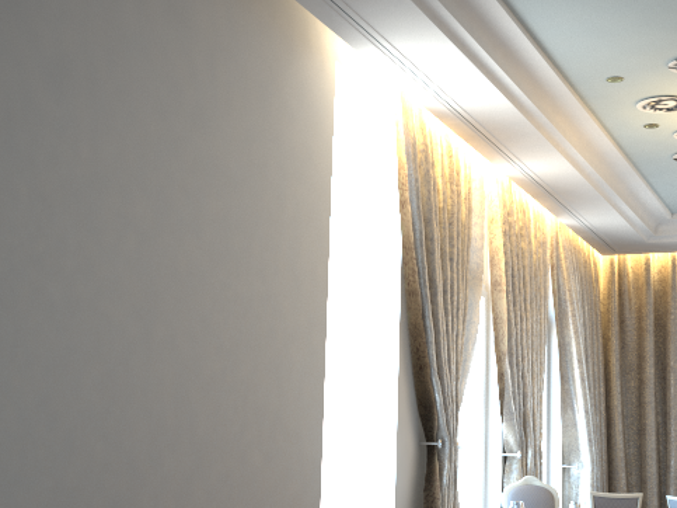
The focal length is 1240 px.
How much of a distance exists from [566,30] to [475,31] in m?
0.74

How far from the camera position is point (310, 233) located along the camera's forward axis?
838 centimetres

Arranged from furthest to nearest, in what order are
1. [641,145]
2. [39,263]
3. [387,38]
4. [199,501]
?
[641,145], [387,38], [199,501], [39,263]

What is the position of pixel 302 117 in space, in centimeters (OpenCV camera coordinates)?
(-25, -91, 834)

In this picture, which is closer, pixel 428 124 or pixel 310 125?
pixel 310 125

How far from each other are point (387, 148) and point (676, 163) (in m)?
3.65

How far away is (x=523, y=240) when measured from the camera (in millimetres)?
12651

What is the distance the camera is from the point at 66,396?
5.82 meters

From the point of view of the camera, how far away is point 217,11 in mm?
7349

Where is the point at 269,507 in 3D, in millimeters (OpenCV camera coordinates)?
(-426, 1568, 7658)

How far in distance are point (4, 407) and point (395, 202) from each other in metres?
5.11

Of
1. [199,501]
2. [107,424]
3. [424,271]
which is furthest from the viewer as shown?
[424,271]

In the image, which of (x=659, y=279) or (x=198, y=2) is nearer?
(x=198, y=2)

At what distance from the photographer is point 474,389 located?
12.4m

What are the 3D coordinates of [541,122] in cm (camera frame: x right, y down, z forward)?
(169, -109, 1042)

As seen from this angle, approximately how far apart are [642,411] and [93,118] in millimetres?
10579

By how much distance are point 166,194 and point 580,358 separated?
8336mm

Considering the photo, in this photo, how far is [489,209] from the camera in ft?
39.4

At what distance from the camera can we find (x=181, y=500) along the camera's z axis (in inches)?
264

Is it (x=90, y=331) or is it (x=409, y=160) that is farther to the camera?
(x=409, y=160)

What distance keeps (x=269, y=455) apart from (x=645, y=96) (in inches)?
185

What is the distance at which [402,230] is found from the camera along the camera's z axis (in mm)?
9891

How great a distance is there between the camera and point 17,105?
5.60 m
